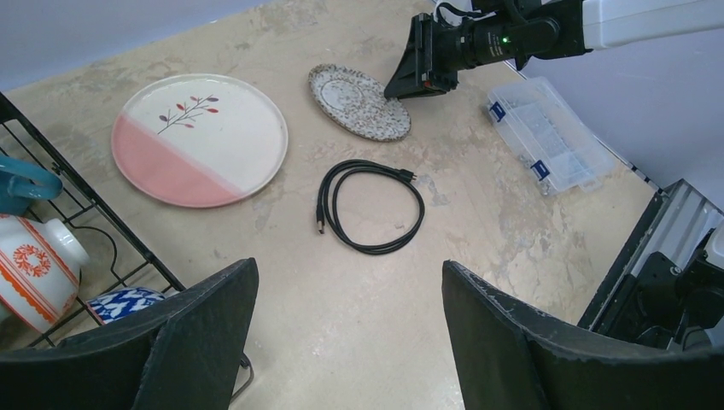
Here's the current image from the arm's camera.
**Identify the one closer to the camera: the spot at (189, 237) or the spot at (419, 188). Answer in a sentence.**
Looking at the spot at (189, 237) and the spot at (419, 188), the camera sits closer to the spot at (189, 237).

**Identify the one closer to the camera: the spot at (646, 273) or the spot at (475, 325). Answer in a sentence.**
Looking at the spot at (646, 273) and the spot at (475, 325), the camera sits closer to the spot at (475, 325).

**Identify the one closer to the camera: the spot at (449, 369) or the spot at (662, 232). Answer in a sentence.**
Looking at the spot at (449, 369) and the spot at (662, 232), the camera sits closer to the spot at (449, 369).

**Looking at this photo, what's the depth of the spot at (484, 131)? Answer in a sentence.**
The spot at (484, 131) appears at a camera distance of 61.3 centimetres.

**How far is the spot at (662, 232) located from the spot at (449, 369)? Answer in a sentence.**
The actual distance between the spot at (662, 232) and the spot at (449, 369) is close to 45.1 centimetres.

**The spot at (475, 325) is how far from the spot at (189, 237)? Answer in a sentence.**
The distance separating the spot at (189, 237) and the spot at (475, 325) is roughly 39.4 centimetres.

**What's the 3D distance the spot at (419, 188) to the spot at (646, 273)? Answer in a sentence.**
As the crow flies, the spot at (419, 188) to the spot at (646, 273) is 36.3 centimetres.

